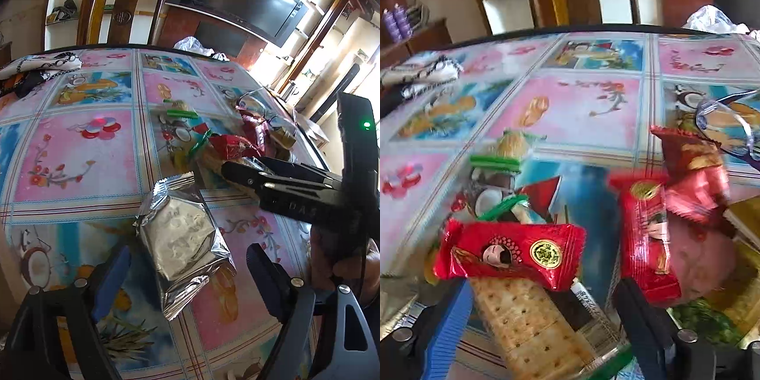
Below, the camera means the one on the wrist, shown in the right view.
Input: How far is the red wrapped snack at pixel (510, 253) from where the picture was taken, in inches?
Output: About 4 inches.
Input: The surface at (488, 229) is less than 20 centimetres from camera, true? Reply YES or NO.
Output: YES
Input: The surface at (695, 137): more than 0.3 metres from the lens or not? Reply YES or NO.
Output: NO
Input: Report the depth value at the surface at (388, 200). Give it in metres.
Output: 0.19 metres or so.
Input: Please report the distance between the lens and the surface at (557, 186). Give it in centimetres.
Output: Estimated at 18 centimetres.
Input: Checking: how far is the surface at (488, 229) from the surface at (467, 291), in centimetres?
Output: Estimated: 3 centimetres.
